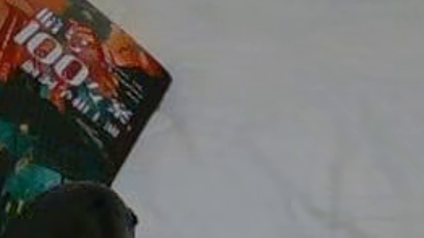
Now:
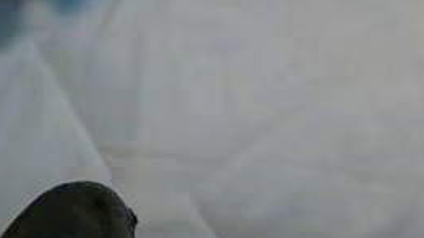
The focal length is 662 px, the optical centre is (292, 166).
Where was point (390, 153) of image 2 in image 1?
out of view
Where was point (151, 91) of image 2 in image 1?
out of view
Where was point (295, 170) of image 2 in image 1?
out of view
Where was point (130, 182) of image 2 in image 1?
out of view
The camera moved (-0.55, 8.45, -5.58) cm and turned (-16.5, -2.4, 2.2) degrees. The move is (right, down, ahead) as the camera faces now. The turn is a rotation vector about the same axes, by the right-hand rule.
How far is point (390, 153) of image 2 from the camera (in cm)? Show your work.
Same point in image 1: out of view, so can't triangulate
Estimated depth ~ 29.3 cm
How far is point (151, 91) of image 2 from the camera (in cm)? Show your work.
Same point in image 1: out of view, so can't triangulate
Estimated depth ~ 31.0 cm
